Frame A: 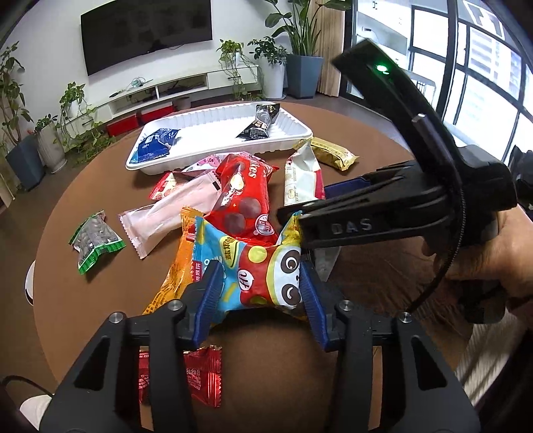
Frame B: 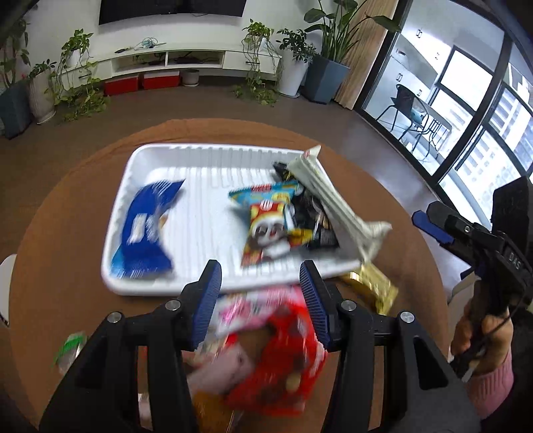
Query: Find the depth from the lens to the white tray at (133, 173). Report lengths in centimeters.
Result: 23.8 cm
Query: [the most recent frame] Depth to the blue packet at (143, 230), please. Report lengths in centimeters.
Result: 20.0 cm
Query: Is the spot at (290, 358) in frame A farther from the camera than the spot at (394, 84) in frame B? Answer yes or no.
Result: no
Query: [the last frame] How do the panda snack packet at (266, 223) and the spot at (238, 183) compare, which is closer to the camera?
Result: the panda snack packet at (266, 223)
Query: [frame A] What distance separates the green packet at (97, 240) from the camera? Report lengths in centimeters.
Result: 18.8 cm
